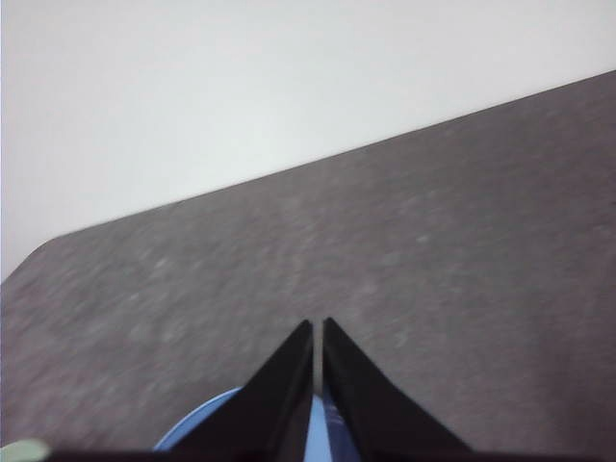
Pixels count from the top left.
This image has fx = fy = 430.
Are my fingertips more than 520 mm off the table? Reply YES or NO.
NO.
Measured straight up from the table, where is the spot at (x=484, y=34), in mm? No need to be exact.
It's 108 mm up.
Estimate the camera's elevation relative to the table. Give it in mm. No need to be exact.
The camera is at 314 mm.
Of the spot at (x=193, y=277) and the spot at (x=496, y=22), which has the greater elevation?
The spot at (x=496, y=22) is higher.
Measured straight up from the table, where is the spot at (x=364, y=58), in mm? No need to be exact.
It's 133 mm up.
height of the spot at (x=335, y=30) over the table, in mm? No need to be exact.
It's 185 mm up.
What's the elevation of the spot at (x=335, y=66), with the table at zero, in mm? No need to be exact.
It's 138 mm up.
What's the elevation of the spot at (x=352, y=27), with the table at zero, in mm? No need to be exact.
Its height is 179 mm.
